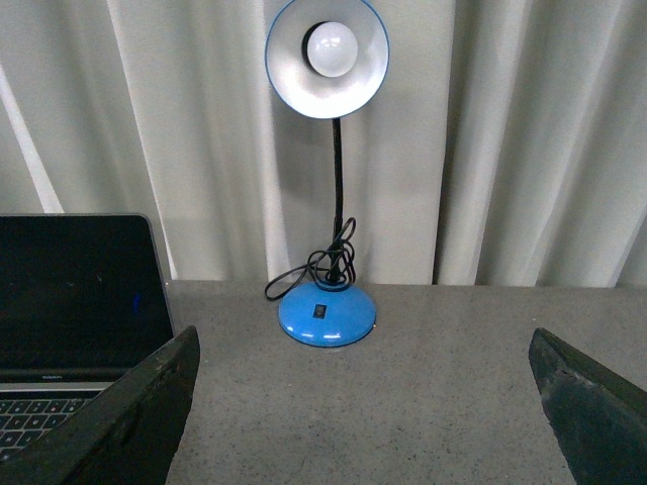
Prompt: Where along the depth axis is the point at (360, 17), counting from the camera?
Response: Approximately 36.8 centimetres.

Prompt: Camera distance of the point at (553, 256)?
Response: Approximately 65.5 centimetres.

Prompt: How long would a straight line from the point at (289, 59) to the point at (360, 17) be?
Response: Approximately 7.7 centimetres.

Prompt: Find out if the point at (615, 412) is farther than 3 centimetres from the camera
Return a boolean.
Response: True

